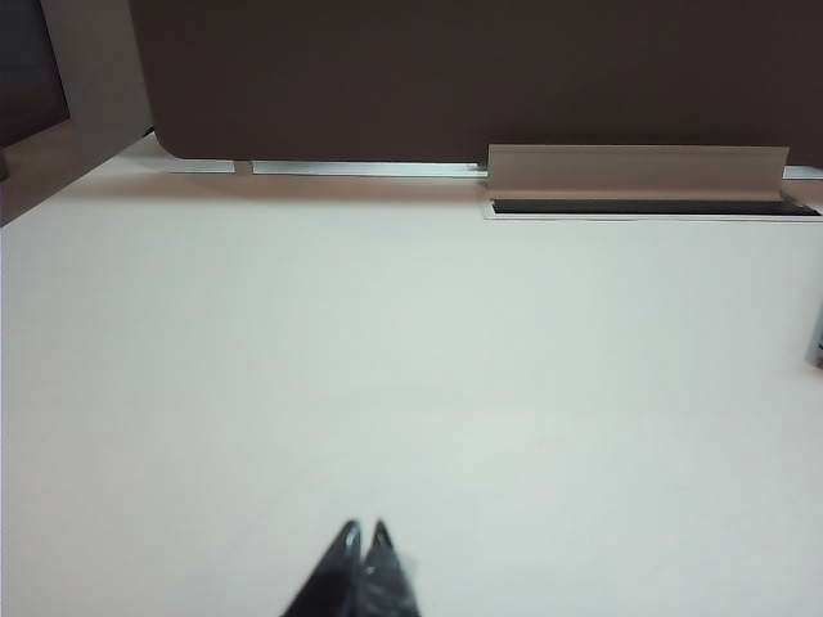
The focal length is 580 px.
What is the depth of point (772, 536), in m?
0.283
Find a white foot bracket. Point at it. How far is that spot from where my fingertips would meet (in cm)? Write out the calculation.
Where the fingertips would meet: pixel (365, 543), depth ≈ 9.5 cm
White foot bracket: pixel (635, 174), depth ≈ 73.8 cm
Ahead = object depth − fingertip depth = 73.8 − 9.5 = 64.3 cm
Right of the fingertips ≈ 27.8 cm
Down from the fingertips ≈ -20.9 cm
Straight-line distance = √(ahead² + right² + down²) = √(64.3² + 27.8² + (-20.9)²) = 73.1 cm
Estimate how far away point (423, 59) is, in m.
0.694
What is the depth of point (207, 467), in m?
0.318
